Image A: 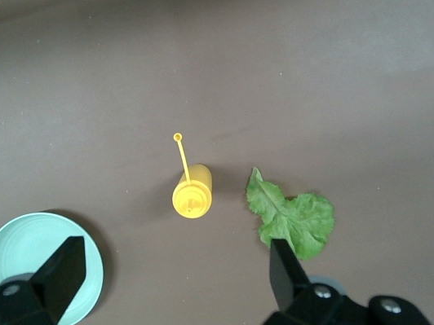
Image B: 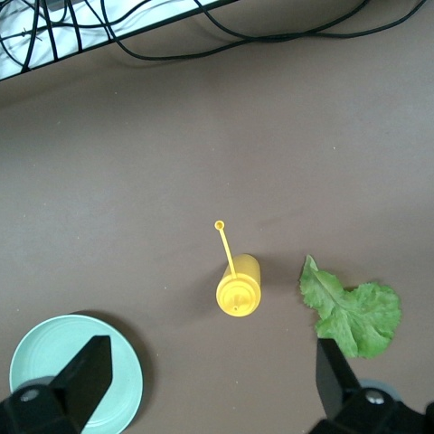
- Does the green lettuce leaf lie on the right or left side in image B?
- right
